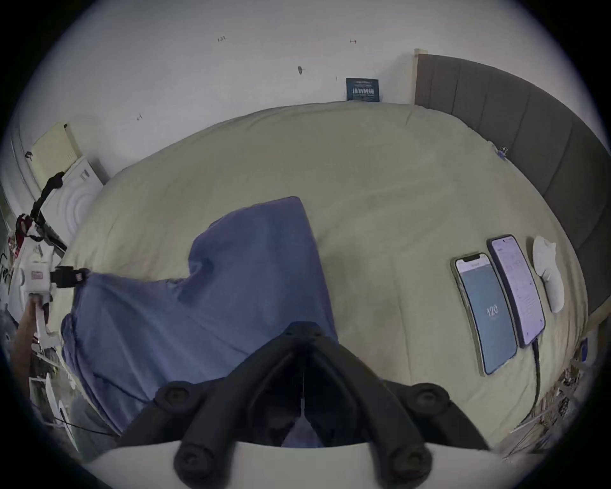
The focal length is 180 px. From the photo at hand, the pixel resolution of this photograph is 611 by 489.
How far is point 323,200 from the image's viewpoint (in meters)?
0.242

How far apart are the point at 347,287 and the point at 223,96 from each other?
1.033m

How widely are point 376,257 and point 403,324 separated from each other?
0.075 meters

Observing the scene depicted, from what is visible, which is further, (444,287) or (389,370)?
(444,287)

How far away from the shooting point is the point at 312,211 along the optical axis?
232 mm

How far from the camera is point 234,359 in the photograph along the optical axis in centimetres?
14.4

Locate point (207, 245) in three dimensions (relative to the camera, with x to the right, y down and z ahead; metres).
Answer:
(-0.127, 0.001, 0.213)

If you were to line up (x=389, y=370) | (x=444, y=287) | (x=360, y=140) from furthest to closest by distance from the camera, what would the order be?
(x=360, y=140)
(x=444, y=287)
(x=389, y=370)

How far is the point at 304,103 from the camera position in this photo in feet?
2.416

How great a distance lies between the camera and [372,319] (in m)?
0.150

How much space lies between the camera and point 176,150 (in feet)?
1.908

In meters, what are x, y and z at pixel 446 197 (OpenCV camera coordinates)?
(0.218, -0.073, 0.218)

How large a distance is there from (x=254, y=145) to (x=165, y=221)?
0.279 metres

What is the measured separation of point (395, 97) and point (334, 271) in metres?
1.072

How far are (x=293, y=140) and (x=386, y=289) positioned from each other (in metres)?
0.379

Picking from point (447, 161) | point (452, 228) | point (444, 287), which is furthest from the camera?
point (447, 161)

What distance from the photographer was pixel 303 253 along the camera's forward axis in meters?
0.194

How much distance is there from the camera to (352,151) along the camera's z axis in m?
0.313

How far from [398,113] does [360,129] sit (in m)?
0.265

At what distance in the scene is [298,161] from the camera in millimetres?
313

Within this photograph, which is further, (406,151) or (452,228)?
(406,151)

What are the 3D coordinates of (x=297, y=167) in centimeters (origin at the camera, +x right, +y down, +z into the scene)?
(-1.5, -13.6, 30.0)
